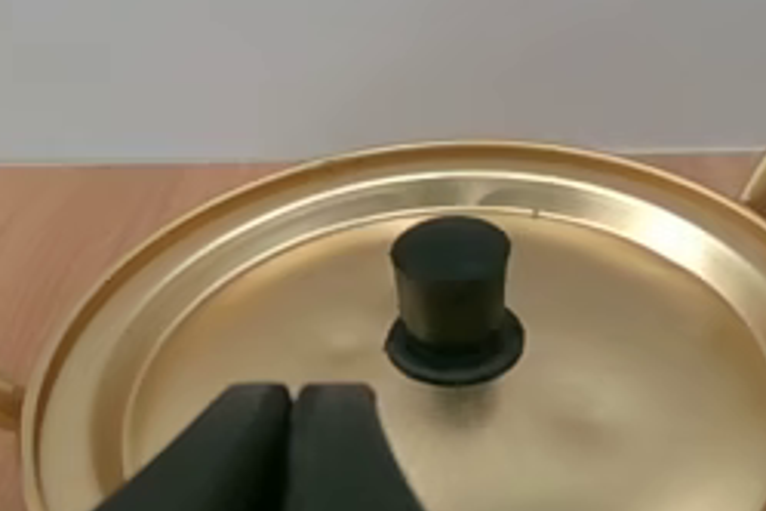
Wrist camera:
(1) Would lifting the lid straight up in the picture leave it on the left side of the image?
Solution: no
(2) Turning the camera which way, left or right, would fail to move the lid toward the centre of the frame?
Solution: left
